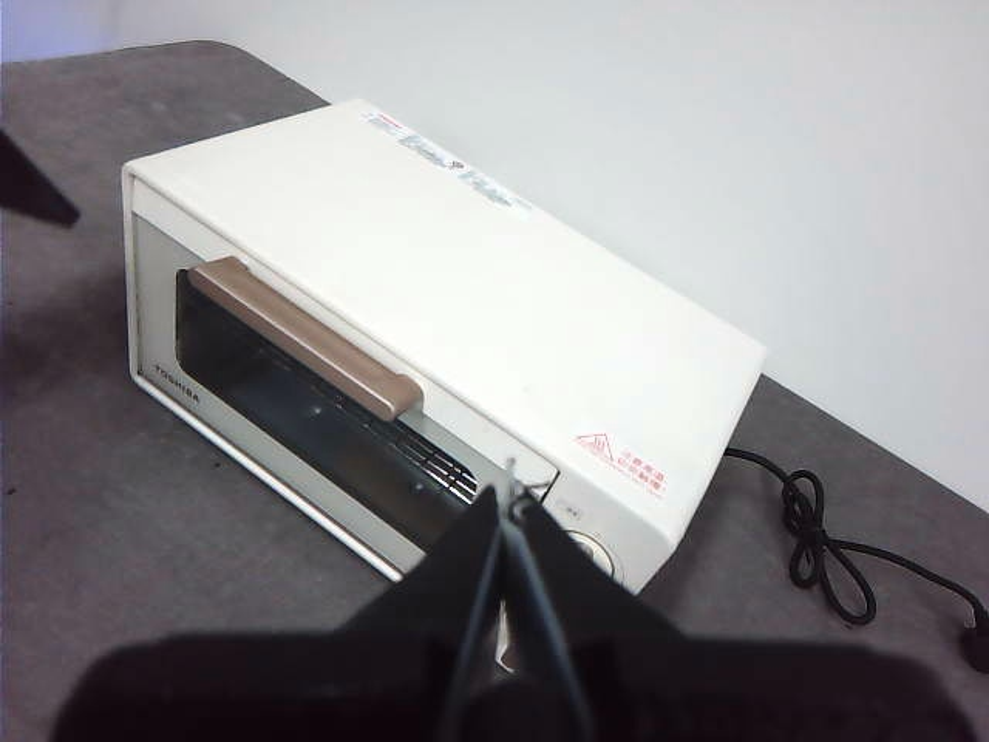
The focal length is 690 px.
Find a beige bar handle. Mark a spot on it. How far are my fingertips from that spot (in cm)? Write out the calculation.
Where the fingertips would meet: at (506, 503), depth ~ 13.4 cm
Beige bar handle: at (224, 279), depth ~ 37.5 cm
Ahead = object depth - fingertip depth = 37.5 - 13.4 = 24.1 cm
Right of the fingertips ~ -15.1 cm
Down from the fingertips ~ -7.4 cm
Total distance = sqrt(ahead**2 + right**2 + down**2) = sqrt(24.1**2 + (-15.1)**2 + (-7.4)**2) = 29.4 cm
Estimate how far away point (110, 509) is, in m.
0.454
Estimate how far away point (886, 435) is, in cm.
80.7
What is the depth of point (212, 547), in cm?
45.7
